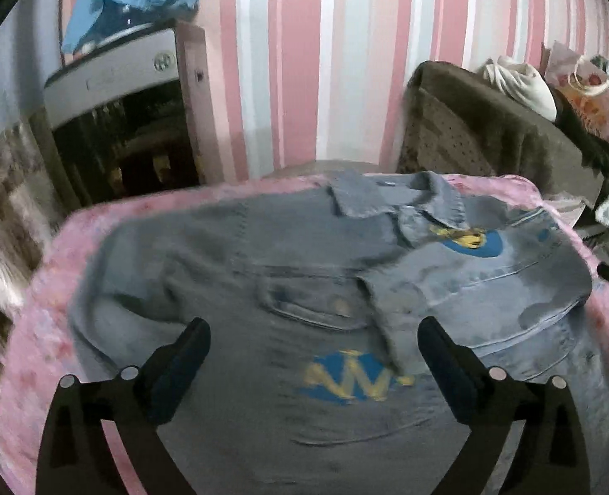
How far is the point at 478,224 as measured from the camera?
29.2 cm

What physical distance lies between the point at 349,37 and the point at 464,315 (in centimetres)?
78.2

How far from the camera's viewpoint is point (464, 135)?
52.7 cm

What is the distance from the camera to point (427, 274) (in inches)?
8.83

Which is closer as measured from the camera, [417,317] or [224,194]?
[417,317]

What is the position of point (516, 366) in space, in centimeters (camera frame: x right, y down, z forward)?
(19.5, 11.0, 15.6)

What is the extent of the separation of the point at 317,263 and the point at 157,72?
442 millimetres

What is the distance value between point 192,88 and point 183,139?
0.12m

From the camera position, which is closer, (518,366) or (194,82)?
(518,366)

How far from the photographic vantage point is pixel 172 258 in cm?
20.8

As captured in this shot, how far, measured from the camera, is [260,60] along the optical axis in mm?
597

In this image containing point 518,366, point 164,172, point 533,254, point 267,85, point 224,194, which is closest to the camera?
point 518,366

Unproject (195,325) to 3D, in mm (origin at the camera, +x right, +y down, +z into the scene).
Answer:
(-43, 31, 92)

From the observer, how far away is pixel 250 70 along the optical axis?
0.61 meters

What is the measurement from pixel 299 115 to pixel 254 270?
2.243 feet

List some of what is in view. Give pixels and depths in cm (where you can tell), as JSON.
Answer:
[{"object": "grey-blue denim jacket", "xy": [271, 282], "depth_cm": 21.6}, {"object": "pink floral cover", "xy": [33, 315]}]

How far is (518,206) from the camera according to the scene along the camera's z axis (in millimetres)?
348

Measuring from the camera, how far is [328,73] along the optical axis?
0.65m
